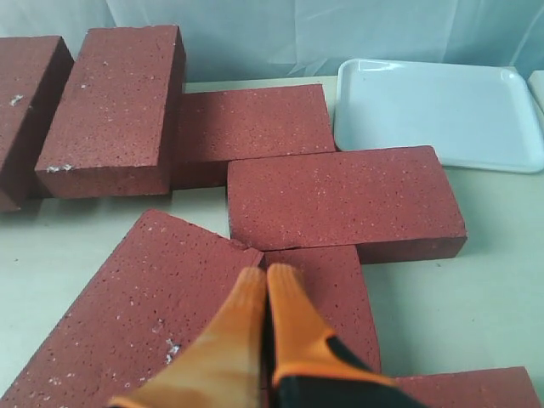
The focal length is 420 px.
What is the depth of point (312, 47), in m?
0.622
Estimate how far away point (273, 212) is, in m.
0.431
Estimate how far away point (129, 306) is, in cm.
32.8
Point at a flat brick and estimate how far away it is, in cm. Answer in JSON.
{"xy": [345, 204], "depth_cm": 43.4}
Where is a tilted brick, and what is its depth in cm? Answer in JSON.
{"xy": [140, 314], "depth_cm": 32.4}
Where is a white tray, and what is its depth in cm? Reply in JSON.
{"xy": [437, 110], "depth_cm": 57.8}
